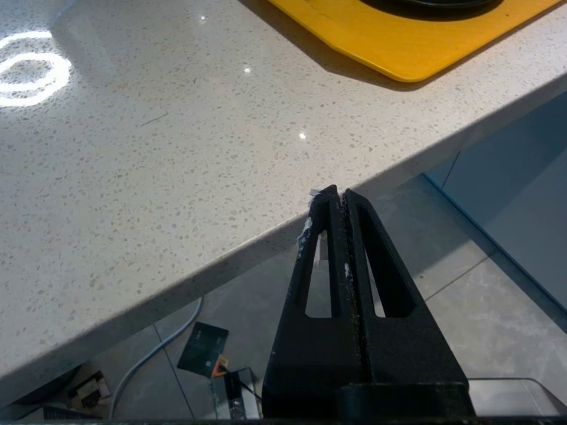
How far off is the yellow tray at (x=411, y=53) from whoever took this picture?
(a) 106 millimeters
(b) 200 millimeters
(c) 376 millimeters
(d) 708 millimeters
(c) 376 millimeters
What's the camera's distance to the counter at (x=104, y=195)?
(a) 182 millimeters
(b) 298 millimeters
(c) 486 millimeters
(b) 298 millimeters
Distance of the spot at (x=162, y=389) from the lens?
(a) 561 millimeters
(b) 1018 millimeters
(b) 1018 millimeters
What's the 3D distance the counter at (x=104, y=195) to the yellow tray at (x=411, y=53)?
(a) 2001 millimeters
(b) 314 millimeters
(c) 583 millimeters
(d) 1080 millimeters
(b) 314 millimeters
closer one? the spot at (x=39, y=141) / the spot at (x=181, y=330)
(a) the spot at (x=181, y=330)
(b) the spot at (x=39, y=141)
(b) the spot at (x=39, y=141)
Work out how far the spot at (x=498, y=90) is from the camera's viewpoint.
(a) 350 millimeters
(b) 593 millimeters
(a) 350 millimeters
